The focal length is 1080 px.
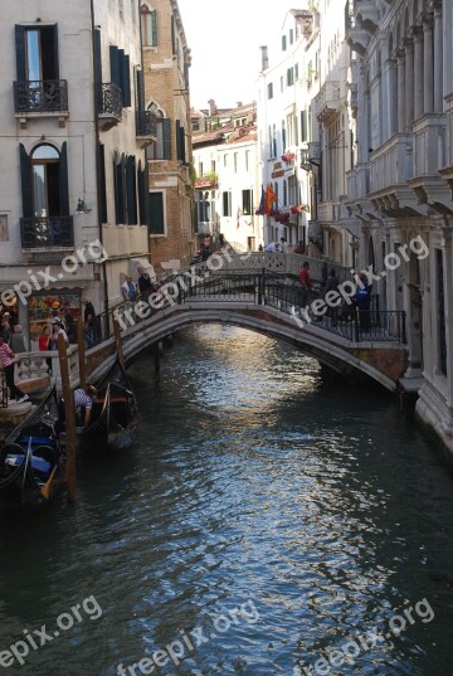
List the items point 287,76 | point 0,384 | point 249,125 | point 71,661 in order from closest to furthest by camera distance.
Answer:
point 71,661
point 0,384
point 287,76
point 249,125

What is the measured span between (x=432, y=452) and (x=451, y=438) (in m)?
1.20

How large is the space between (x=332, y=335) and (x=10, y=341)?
548 cm

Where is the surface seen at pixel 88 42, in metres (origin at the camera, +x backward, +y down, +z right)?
(-19.41, -5.34, -2.49)

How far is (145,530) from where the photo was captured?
11.7 metres

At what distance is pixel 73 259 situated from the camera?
64.6ft

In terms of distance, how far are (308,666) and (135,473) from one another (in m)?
6.25

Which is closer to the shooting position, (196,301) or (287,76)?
(196,301)

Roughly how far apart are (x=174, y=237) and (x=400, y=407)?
14.7 meters

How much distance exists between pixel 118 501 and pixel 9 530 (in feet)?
5.33

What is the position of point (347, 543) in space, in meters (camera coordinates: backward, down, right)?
(-11.07, 2.10, 1.24)

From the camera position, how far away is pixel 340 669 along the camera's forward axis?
829 cm

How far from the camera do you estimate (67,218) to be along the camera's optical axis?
64.1 ft

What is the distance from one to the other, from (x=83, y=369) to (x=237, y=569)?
7.31 meters

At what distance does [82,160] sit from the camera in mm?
19540

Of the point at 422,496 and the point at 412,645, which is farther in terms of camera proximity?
the point at 422,496

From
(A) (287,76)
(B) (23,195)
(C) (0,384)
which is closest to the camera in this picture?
(C) (0,384)

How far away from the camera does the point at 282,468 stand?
1427 cm

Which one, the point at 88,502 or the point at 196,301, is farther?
the point at 196,301

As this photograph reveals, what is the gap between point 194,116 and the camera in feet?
224

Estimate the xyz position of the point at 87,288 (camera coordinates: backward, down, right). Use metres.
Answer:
(-20.07, -0.91, -2.59)

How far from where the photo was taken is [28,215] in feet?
64.2

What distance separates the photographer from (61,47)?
19.3m
